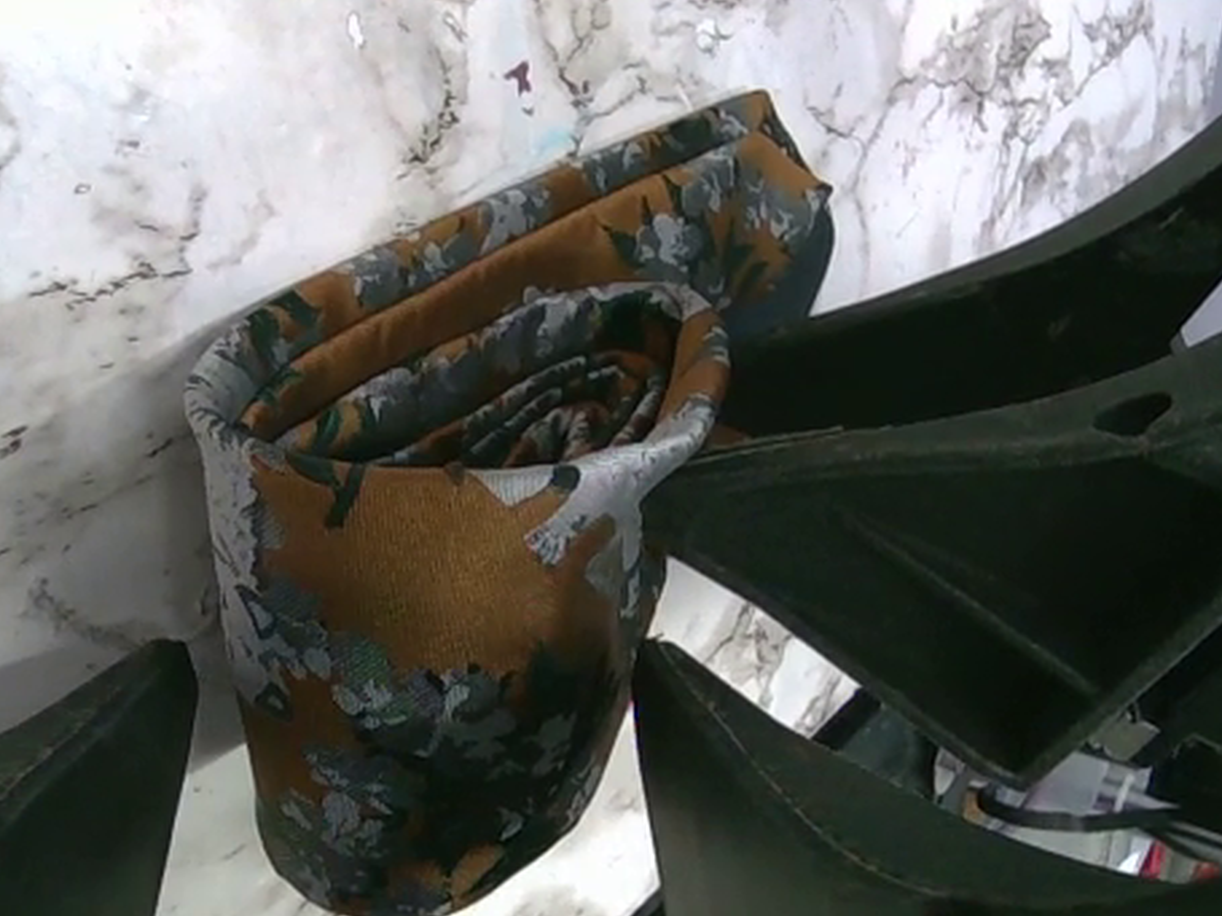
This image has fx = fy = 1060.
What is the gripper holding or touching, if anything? A floral-patterned fabric item
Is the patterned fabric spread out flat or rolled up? The patterned fabric is rolled up.
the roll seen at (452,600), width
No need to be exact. 7 cm
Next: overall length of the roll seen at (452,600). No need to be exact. 13 cm
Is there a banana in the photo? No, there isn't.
